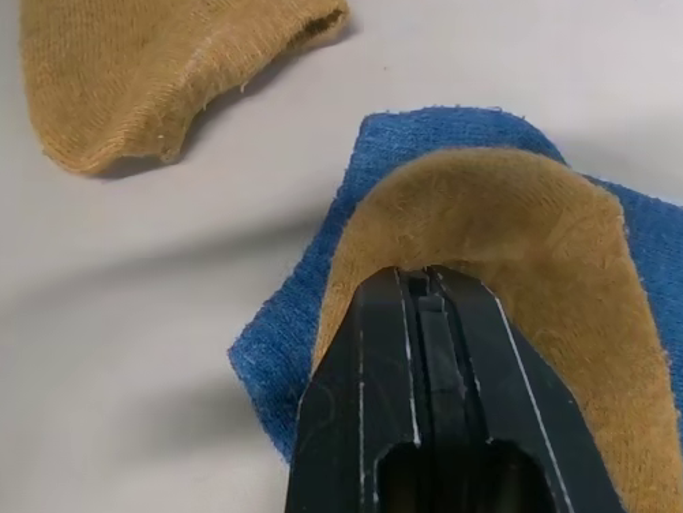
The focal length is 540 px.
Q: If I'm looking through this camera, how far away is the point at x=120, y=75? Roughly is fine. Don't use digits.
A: fourteen centimetres
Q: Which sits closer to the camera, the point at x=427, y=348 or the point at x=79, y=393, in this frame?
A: the point at x=427, y=348
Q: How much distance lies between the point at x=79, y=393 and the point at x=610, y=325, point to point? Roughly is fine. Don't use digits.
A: eleven centimetres
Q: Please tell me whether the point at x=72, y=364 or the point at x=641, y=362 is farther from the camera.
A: the point at x=72, y=364
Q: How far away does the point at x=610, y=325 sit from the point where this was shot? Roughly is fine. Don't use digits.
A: nine centimetres
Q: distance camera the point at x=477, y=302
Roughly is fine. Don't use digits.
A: eight centimetres
